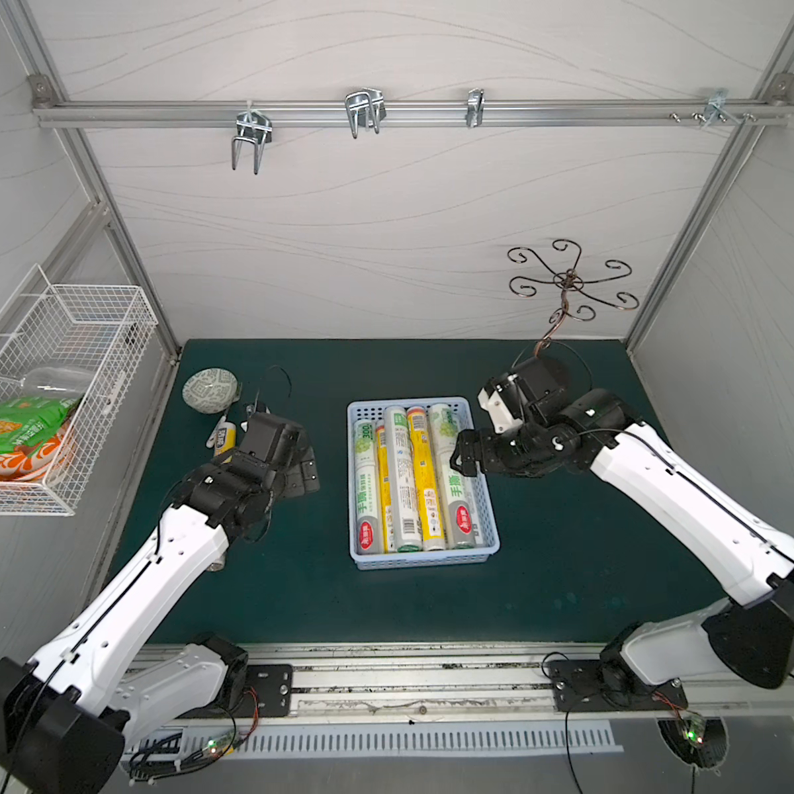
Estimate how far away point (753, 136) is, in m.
0.861
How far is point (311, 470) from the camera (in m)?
0.721
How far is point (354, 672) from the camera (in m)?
0.772
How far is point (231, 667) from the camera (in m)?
0.642
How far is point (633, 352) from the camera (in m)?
1.279
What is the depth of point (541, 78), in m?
0.801
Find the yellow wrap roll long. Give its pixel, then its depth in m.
(386, 504), 0.907 m
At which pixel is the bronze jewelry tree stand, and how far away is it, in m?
(568, 280), 0.904 m
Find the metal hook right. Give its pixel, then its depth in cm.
(716, 107), 78.2 cm
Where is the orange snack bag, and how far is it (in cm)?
(28, 462), 63.5 cm
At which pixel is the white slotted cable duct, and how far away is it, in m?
(349, 738), 0.710 m
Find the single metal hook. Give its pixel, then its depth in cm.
(474, 115), 79.6 cm
